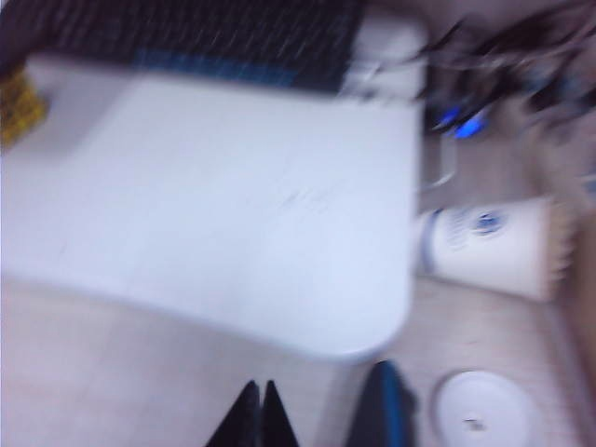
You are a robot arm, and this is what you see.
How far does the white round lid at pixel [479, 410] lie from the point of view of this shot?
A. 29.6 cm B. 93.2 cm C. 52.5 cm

A

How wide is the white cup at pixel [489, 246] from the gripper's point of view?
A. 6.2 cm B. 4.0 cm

A

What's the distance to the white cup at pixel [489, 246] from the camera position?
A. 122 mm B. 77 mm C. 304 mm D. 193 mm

C

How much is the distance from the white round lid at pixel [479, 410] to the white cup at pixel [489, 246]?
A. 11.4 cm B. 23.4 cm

A

